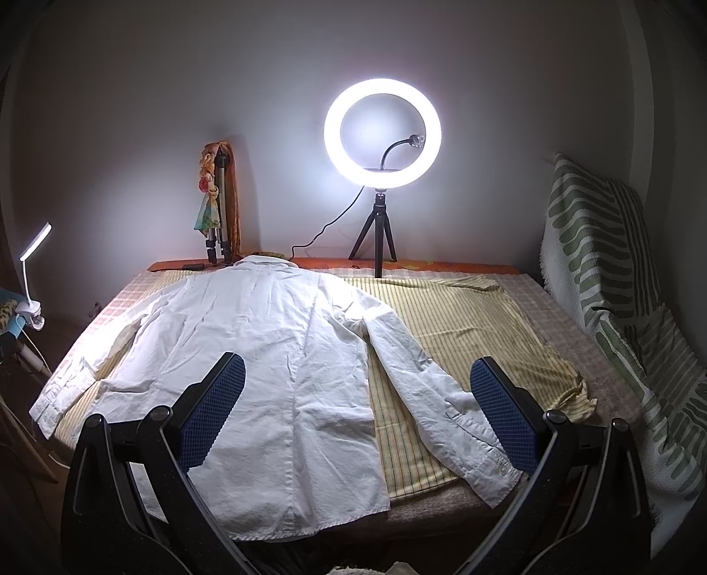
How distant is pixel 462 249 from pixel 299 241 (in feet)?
1.547

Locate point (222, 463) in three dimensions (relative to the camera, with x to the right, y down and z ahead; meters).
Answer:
(-0.155, 0.214, 0.237)

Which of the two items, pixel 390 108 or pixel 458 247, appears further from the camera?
pixel 458 247

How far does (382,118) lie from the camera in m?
0.555

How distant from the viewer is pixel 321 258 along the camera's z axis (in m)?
0.752

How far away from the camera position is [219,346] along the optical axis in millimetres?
413

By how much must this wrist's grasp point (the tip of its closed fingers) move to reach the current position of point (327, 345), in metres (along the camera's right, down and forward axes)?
(-0.048, 0.070, 0.304)

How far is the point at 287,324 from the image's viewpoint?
0.483 metres

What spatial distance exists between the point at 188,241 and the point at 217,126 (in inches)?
13.70

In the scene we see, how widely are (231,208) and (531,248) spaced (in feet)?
2.995

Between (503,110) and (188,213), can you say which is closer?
(503,110)

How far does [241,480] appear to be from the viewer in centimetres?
22.5

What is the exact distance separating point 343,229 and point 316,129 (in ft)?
0.894

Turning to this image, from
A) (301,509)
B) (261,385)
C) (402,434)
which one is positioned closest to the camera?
(301,509)

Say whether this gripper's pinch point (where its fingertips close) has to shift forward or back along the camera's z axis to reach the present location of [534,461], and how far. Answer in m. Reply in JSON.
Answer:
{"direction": "back", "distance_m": 0.076}

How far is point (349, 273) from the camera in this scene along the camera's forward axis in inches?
26.70

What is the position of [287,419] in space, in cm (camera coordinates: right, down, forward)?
(-8.8, 18.1, 31.1)

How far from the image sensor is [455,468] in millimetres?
248

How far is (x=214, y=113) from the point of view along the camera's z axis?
534 millimetres

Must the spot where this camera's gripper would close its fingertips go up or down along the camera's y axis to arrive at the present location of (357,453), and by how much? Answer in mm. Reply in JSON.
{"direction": "down", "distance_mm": 169}

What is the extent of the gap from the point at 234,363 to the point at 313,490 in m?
0.225

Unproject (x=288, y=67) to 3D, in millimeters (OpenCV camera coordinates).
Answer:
(-162, -513, 493)

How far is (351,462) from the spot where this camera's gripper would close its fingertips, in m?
0.221

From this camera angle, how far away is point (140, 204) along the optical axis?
627 millimetres

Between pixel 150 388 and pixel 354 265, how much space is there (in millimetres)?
561

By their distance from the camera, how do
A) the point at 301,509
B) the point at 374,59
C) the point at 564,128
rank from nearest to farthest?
the point at 301,509 < the point at 374,59 < the point at 564,128
